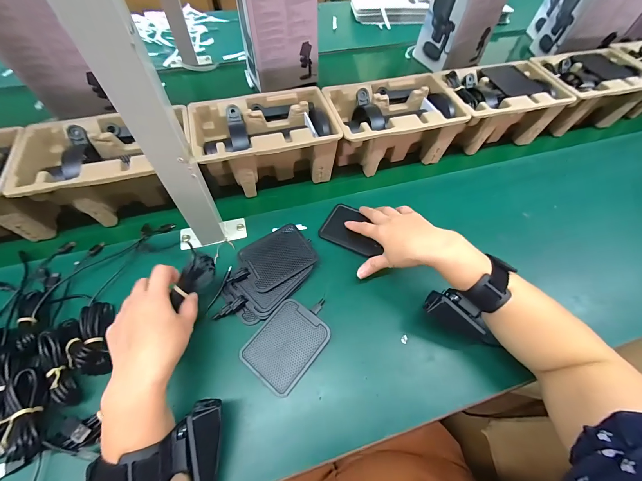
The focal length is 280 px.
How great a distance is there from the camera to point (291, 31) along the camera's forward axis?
1.912 ft

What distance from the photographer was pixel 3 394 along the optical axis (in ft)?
0.95

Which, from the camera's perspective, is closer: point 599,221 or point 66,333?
point 66,333

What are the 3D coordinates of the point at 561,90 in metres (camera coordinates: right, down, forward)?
(0.456, -0.284, 0.523)

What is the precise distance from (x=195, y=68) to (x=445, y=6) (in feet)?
2.04

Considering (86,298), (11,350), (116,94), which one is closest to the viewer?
(116,94)

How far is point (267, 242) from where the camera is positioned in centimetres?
41.6

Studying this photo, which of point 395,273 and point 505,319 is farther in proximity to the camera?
point 395,273

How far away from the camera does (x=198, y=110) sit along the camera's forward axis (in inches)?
17.91

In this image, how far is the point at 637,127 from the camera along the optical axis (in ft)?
2.25

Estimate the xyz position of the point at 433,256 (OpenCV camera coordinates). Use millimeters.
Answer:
(128, 18, 313)

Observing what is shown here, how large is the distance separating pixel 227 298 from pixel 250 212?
0.576ft

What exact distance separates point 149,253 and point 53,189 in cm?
13.4

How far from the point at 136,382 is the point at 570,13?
3.837 feet

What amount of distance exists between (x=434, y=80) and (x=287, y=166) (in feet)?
1.06

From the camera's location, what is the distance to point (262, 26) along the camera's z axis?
0.55 metres

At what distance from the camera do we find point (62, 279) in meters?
0.38

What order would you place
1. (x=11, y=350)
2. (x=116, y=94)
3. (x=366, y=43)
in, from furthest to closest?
(x=366, y=43) → (x=11, y=350) → (x=116, y=94)

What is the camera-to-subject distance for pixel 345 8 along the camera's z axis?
918 millimetres

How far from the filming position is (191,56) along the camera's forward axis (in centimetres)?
67.6

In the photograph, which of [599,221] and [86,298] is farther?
[599,221]

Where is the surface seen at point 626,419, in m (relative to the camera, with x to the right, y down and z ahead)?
(0.232, 0.136, 0.209)

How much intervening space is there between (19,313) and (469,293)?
0.54m
